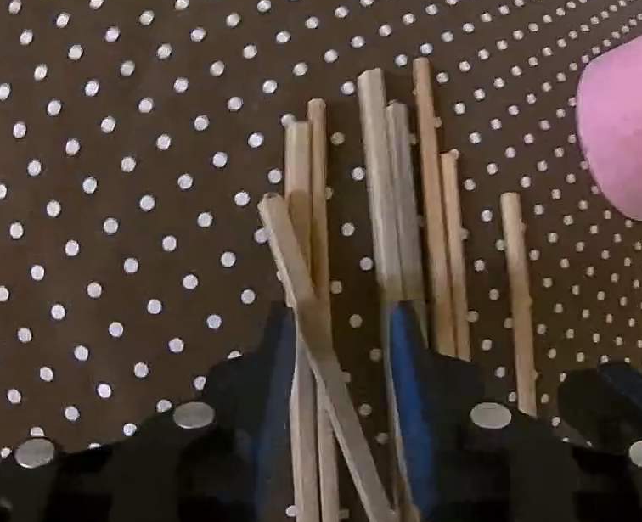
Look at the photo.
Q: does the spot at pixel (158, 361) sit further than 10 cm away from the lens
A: yes
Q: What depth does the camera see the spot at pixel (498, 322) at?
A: It's about 17.6 cm away.
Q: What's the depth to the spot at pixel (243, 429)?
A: I'd say 8.1 cm.
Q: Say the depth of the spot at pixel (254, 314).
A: Roughly 14.6 cm.
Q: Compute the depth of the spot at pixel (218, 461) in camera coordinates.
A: 7.7 cm or so.
